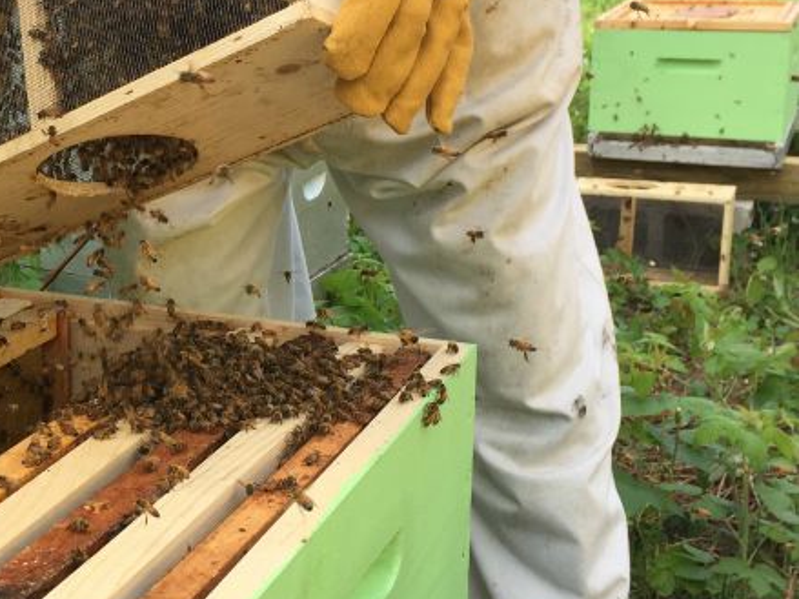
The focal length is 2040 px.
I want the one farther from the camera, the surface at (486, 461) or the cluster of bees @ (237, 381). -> the surface at (486, 461)
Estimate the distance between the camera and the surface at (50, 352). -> 147 cm
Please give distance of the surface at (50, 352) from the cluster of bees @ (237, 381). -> 19 cm
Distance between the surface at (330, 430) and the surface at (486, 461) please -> 36 cm
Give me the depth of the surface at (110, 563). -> 111 cm
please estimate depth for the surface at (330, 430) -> 127 cm
